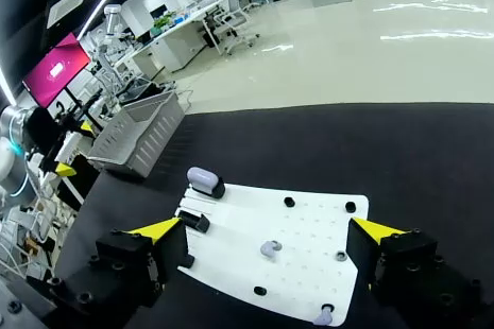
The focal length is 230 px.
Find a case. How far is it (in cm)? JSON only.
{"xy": [203, 178], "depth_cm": 30.9}
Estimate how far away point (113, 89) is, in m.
2.46
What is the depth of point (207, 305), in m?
0.23
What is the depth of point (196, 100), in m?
2.49
